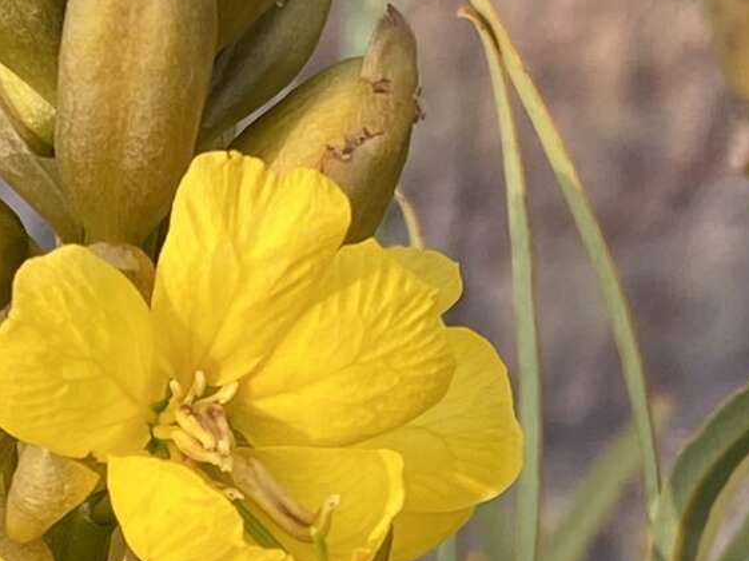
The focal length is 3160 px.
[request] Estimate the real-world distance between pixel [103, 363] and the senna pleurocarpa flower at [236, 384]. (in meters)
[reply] Approximately 0.011 m
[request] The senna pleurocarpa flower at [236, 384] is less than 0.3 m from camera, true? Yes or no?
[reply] Yes
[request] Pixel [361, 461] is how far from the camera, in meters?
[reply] Approximately 0.179 m
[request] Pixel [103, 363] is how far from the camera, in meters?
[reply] Approximately 0.172 m
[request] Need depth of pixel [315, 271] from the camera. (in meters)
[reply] Approximately 0.173 m
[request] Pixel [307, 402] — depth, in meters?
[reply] Approximately 0.178 m
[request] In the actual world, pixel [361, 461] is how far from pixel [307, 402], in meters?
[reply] Approximately 0.005 m
